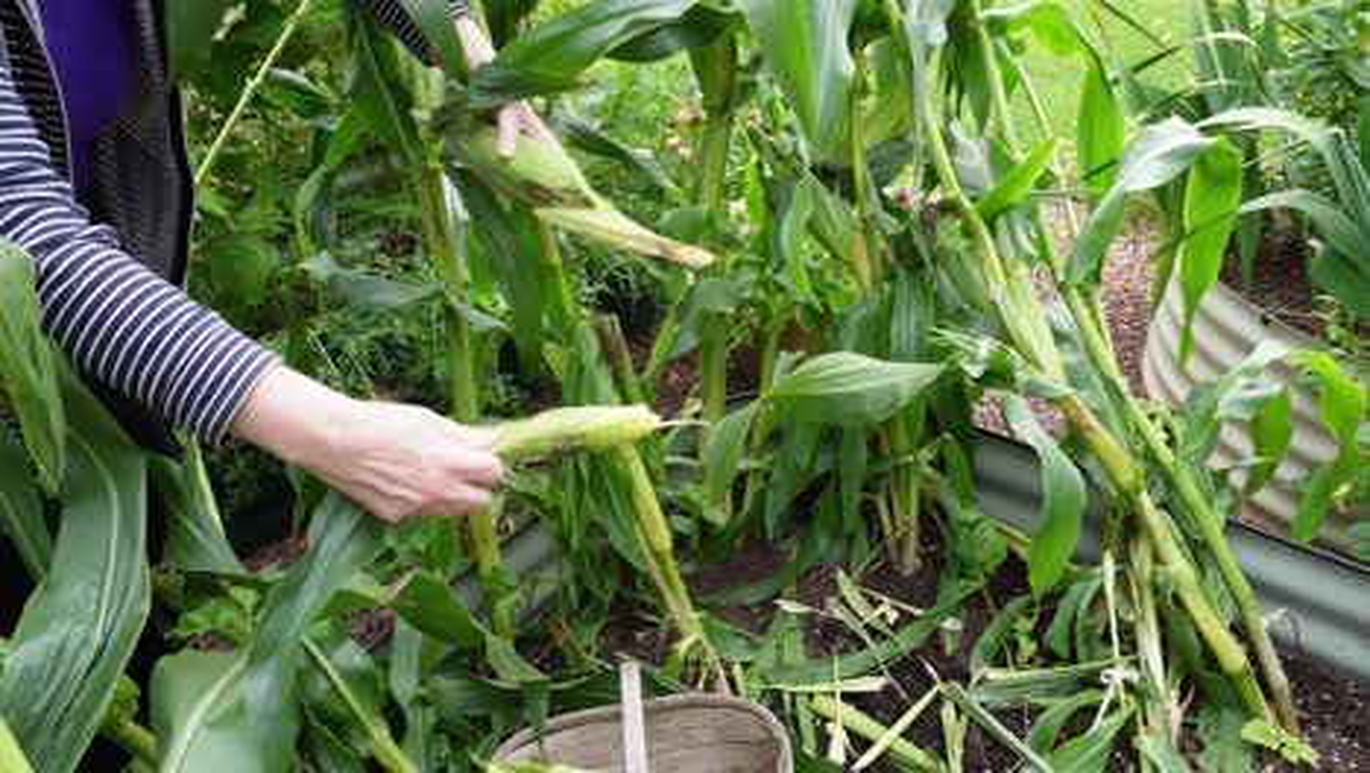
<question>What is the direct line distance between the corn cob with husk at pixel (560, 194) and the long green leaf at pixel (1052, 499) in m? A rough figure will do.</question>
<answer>0.5</answer>
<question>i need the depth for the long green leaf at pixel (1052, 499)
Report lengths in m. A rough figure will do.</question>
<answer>1.9</answer>
